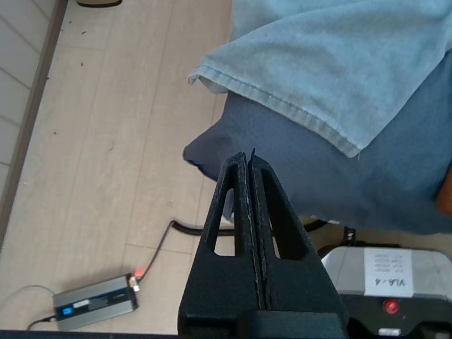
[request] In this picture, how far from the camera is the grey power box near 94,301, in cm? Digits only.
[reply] 92.6
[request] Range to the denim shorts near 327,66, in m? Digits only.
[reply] 0.352
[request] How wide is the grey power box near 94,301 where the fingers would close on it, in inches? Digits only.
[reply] 4.3
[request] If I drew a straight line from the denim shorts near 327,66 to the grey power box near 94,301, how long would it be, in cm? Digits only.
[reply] 91.7
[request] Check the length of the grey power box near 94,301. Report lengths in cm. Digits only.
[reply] 24.4
